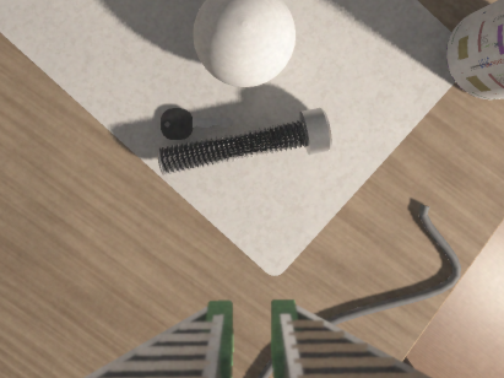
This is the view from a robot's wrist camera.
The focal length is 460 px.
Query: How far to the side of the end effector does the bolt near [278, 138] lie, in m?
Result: right: 0.02 meters
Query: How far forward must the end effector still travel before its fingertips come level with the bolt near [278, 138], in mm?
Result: 201 millimeters
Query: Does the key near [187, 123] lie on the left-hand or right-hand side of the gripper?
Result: left
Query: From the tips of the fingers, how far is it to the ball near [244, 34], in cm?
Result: 18 centimeters
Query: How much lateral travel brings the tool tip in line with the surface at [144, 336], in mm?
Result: left: 77 millimeters
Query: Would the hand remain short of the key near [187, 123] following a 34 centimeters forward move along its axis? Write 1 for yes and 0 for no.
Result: 0
